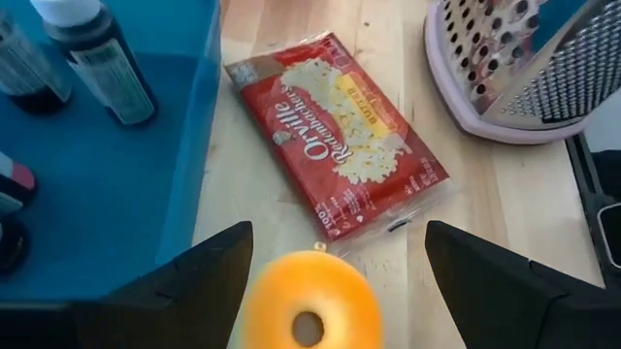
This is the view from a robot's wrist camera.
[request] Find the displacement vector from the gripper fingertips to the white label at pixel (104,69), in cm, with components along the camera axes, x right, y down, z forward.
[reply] (-12.8, -8.0, 6.6)
